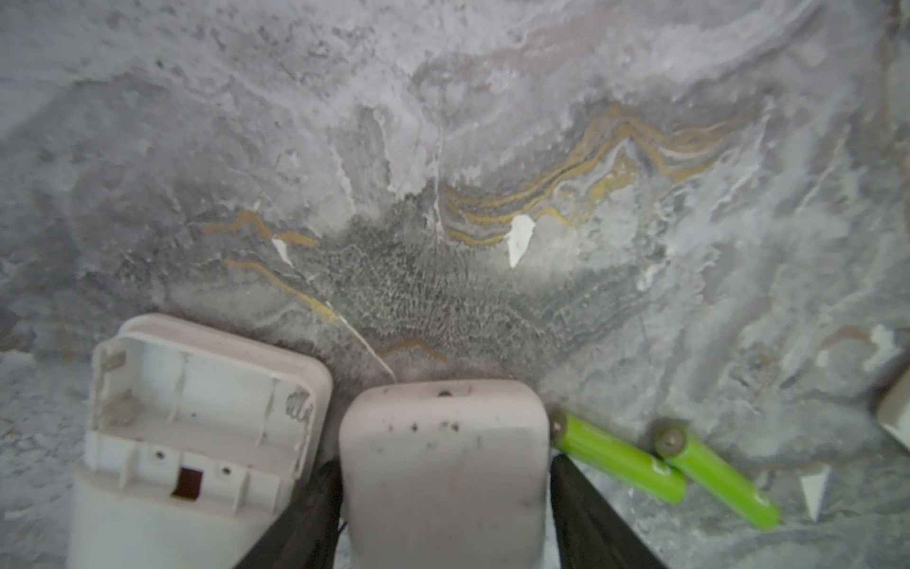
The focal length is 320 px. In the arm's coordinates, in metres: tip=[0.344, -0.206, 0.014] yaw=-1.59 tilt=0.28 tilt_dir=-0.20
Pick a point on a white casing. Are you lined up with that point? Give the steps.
White casing: at (206, 401)
Going straight down, the gripper lands at: (442, 478)
Error right in the image ~ -0.063 m
Error up in the image ~ 0.026 m
Image right, in the arm's axes = (cos(yaw), sin(yaw)) = (cos(-1.59), sin(-1.59)) = (-0.019, -1.000)
Image up, in the arm's axes = (-sin(yaw), cos(yaw)) = (1.000, -0.019)
Move = error right * image right + error up * image up = -0.063 * (-0.019, -1.000) + 0.026 * (1.000, -0.019) = (0.027, 0.063) m
Goal = tip + move = (0.344, -0.206) + (0.027, 0.063) = (0.371, -0.143) m
Distance to move = sqrt(0.027**2 + 0.063**2) = 0.069 m
Lined up (within 0.02 m)? 0.069 >= 0.02, so no
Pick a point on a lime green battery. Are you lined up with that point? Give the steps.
Lime green battery: at (684, 451)
Going straight down, the gripper lands at: (442, 478)
Error right in the image ~ 0.069 m
Error up in the image ~ 0.009 m
Image right, in the arm's axes = (cos(yaw), sin(yaw)) = (cos(-1.59), sin(-1.59)) = (-0.019, -1.000)
Image up, in the arm's axes = (-sin(yaw), cos(yaw)) = (1.000, -0.019)
Move = error right * image right + error up * image up = 0.069 * (-0.019, -1.000) + 0.009 * (1.000, -0.019) = (0.008, -0.069) m
Goal = tip + move = (0.344, -0.206) + (0.008, -0.069) = (0.352, -0.275) m
Distance to move = sqrt(0.008**2 + (-0.069)**2) = 0.069 m
Lined up (within 0.02 m)? 0.069 >= 0.02, so no
